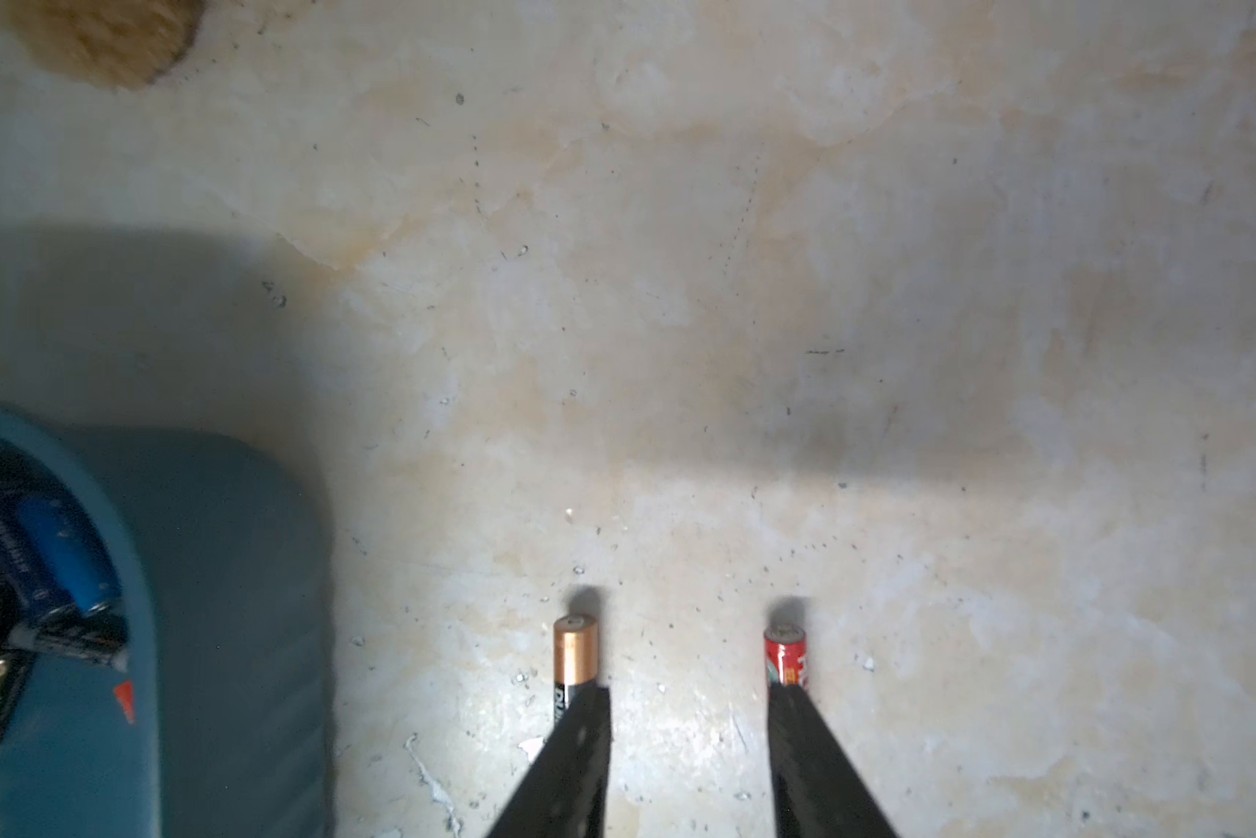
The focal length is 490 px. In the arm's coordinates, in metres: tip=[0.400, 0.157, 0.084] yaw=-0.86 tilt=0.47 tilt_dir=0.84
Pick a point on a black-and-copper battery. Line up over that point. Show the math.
Black-and-copper battery: pixel (576, 656)
Where the gripper would land: (692, 598)
Gap right in the picture ≈ -0.037 m
Gap up in the picture ≈ -0.014 m
Picture right, in the arm's axes = (cos(yaw), sin(yaw)) = (cos(-0.86), sin(-0.86)) = (0.652, -0.758)
Picture up, in the arm's axes = (-sin(yaw), cos(yaw)) = (0.758, 0.652)
Move = gap right · picture right + gap up · picture up = -0.037 · (0.652, -0.758) + (-0.014) · (0.758, 0.652) = (-0.035, 0.019) m
Target = tip + move = (0.400, 0.157) + (-0.035, 0.019) = (0.365, 0.176) m
Length of the move = √((-0.035)² + 0.019²) = 0.040 m
Lined up before moving (within 0.02 m)? 0.040 ≥ 0.02, so no
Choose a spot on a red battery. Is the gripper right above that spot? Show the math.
Red battery: pixel (786, 656)
Where the gripper would land: (692, 598)
Gap right in the picture ≈ 0.029 m
Gap up in the picture ≈ -0.014 m
Picture right, in the arm's axes = (cos(yaw), sin(yaw)) = (cos(-0.86), sin(-0.86)) = (0.652, -0.758)
Picture up, in the arm's axes = (-sin(yaw), cos(yaw)) = (0.758, 0.652)
Move = gap right · picture right + gap up · picture up = 0.029 · (0.652, -0.758) + (-0.014) · (0.758, 0.652) = (0.008, -0.031) m
Target = tip + move = (0.400, 0.157) + (0.008, -0.031) = (0.408, 0.126) m
Length of the move = √(0.008² + (-0.031)²) = 0.032 m
Lined up (within 0.02 m)? 0.032 ≥ 0.02, so no
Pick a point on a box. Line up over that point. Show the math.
Box: pixel (212, 613)
Where the gripper would land: (692, 598)
Gap right in the picture ≈ -0.116 m
Gap up in the picture ≈ 0.010 m (as if seen from straight overhead; perspective puts the point's pixel below the landing spot)
Picture right, in the arm's axes = (cos(yaw), sin(yaw)) = (cos(-0.86), sin(-0.86)) = (0.652, -0.758)
Picture up, in the arm's axes = (-sin(yaw), cos(yaw)) = (0.758, 0.652)
Move = gap right · picture right + gap up · picture up = -0.116 · (0.652, -0.758) + 0.010 · (0.758, 0.652) = (-0.068, 0.094) m
Target = tip + move = (0.400, 0.157) + (-0.068, 0.094) = (0.332, 0.251) m
Length of the move = √((-0.068)² + 0.094²) = 0.116 m
Lined up before moving (within 0.02 m)? 0.116 ≥ 0.02, so no
